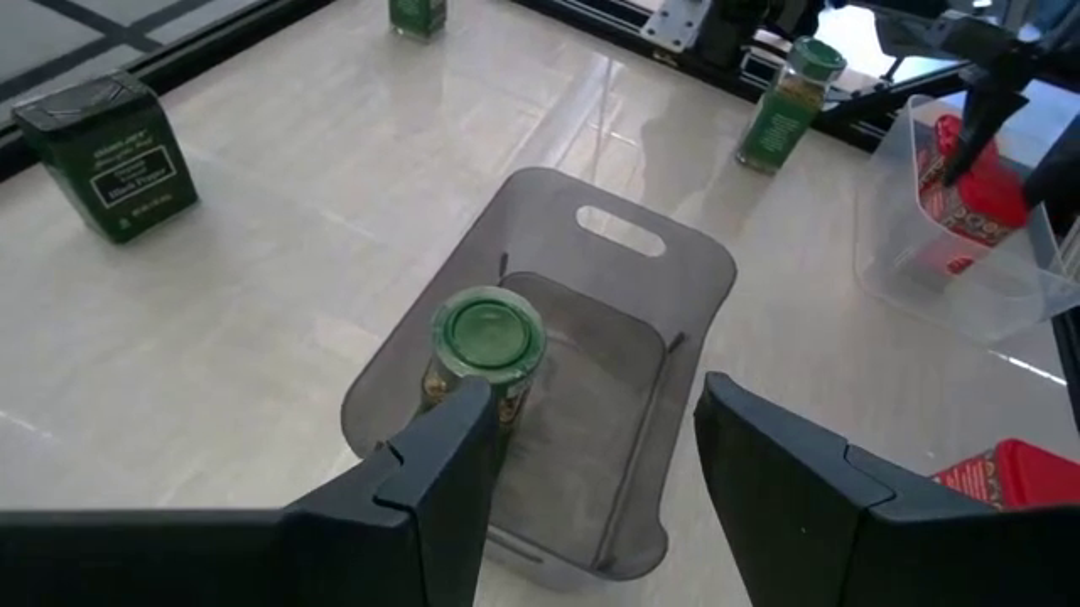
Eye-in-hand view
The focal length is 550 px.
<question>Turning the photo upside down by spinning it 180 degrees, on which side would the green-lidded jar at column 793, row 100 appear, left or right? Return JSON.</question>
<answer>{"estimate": "left"}</answer>
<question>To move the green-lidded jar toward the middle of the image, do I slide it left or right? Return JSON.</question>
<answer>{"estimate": "left"}</answer>
